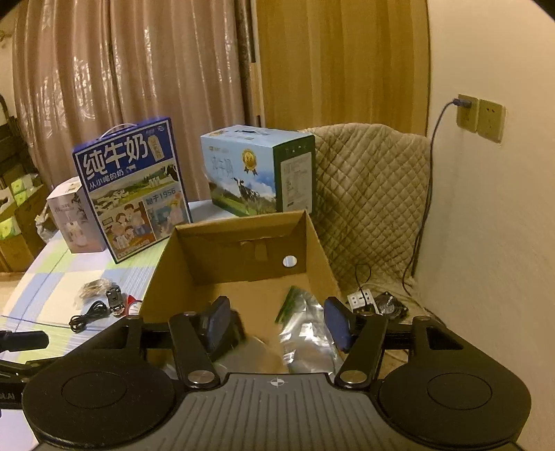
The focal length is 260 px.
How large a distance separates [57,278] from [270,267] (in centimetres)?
56.0

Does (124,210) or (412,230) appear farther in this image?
(412,230)

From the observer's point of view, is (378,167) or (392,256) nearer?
(378,167)

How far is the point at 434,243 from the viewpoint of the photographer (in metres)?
0.730

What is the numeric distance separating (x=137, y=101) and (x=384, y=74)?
138.9 centimetres

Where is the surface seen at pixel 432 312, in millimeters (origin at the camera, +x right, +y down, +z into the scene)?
(522, 243, 735)

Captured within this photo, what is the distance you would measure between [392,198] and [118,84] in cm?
157.1

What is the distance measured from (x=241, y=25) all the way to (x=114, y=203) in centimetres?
123.2

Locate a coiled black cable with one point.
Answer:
[88, 317]

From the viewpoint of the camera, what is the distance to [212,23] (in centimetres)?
103.6

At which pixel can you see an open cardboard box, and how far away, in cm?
(180, 271), 39.4 cm

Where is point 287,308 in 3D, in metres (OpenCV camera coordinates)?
(0.015, 0.090, 0.336)

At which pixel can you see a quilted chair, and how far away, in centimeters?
[375,208], 73.2 centimeters

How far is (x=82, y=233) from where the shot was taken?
537mm

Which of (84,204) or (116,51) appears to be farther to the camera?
(116,51)

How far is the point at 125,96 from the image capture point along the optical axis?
1.182 m

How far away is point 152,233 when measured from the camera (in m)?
0.570

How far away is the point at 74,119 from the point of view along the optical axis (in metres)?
1.212

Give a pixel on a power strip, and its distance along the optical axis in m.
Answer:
[361, 300], 0.727 m

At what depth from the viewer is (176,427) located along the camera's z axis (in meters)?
0.039

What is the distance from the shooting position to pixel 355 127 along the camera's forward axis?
63.5cm
